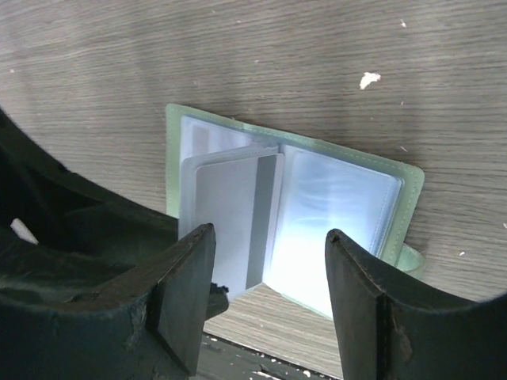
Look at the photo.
Operator: What's the spacing between the jaw tips and the card holder at <325, 186>?
Robot: 5.6 cm.
